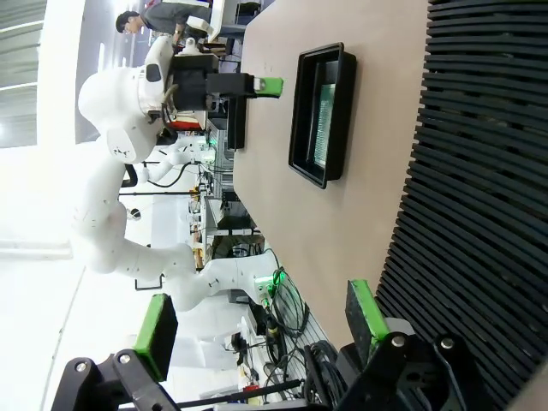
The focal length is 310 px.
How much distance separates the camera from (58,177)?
351.0cm

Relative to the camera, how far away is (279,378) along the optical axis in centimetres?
102.7

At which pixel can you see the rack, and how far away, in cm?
(479, 170), 18.4 cm

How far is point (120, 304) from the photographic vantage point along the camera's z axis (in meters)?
3.34

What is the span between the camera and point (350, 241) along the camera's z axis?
393mm

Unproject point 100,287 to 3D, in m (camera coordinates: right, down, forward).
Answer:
(-2.253, 0.970, 3.503)

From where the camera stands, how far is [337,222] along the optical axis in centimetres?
42.3

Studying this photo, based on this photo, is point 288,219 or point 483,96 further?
point 288,219

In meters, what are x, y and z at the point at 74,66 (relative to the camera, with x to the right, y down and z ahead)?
(-2.593, -1.895, 3.119)

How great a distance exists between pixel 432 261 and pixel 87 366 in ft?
0.80

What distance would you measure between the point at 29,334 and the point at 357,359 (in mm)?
3766

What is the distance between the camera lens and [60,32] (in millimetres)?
2833

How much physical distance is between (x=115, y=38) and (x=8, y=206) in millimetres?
3459

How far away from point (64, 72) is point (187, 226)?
278.6 centimetres

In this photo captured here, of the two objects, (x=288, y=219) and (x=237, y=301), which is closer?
(x=288, y=219)

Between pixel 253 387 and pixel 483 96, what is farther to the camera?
pixel 253 387

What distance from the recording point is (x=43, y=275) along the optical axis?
132.89 inches

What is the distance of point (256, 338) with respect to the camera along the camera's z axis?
1209 mm
